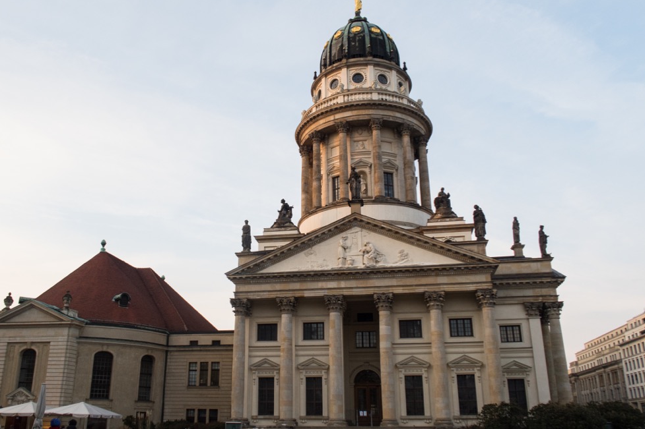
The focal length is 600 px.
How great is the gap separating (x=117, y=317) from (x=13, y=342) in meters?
7.74

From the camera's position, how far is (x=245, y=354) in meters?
43.7

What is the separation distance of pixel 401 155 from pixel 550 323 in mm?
20171

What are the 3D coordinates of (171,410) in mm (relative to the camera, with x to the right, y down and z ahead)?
(-12088, 15755, 47244)

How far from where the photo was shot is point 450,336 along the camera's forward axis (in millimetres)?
42954

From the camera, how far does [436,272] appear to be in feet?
139

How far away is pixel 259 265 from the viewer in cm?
4439

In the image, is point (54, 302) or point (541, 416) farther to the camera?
point (54, 302)

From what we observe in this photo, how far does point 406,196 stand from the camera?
183 ft

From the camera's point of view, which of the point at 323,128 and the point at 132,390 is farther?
the point at 323,128

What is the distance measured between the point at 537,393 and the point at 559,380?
4.39 m

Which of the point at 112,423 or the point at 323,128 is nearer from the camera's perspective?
the point at 112,423

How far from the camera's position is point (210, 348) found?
4836 cm

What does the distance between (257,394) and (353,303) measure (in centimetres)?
997

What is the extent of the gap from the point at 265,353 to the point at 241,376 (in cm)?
259

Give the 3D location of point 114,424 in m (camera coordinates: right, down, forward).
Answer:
(-15.19, 15.35, 42.70)

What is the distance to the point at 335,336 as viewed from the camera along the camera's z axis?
42.1 meters

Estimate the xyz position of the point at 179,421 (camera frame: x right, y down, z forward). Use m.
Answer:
(-10.07, 14.57, 41.35)

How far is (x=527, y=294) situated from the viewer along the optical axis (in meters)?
45.7

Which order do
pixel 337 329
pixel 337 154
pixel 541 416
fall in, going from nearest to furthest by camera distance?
pixel 541 416 < pixel 337 329 < pixel 337 154

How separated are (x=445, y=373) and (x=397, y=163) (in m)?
22.3

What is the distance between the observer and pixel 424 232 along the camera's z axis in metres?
52.1

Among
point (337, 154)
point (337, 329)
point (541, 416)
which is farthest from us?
point (337, 154)
